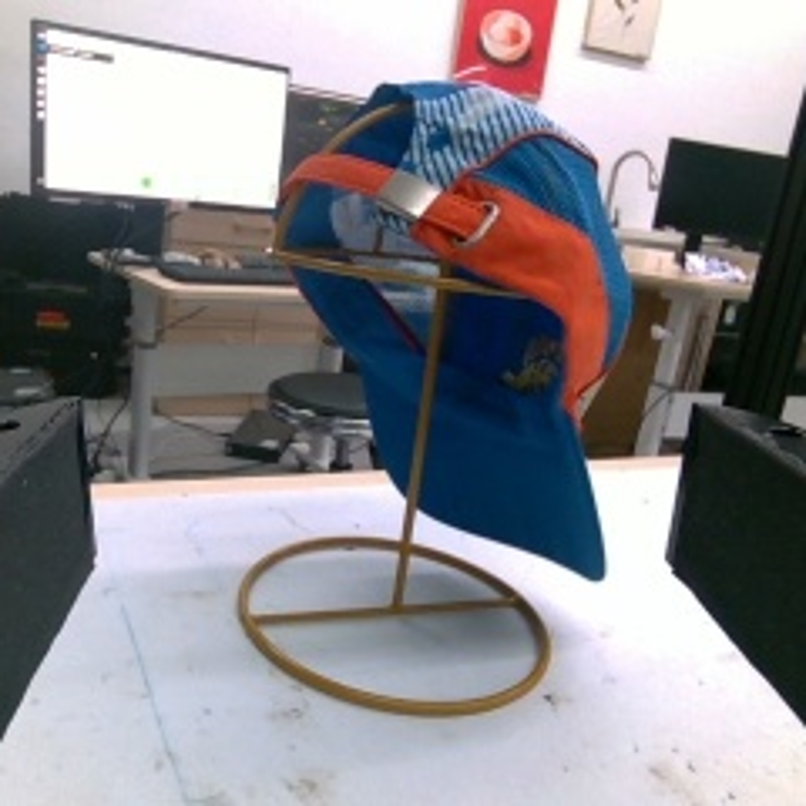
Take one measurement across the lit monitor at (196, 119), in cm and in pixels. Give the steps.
Real size ≈ 58.8 cm
Edge pixels: (34, 104), (285, 128)
Apparent size = √((285 - 34)² + (128 - 104)²) = 252 px
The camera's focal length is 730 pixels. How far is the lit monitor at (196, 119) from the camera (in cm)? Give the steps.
Distance = focal length × real size / apparent size = 730 × 58.8 / 252 = 170.3 cm
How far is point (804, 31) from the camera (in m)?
3.689
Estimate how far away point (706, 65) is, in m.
3.579
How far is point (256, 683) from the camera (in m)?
0.304
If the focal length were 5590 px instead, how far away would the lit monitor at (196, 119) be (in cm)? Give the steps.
Distance = focal length × real size / apparent size = 5590 × 58.8 / 252 = 1304.3 cm
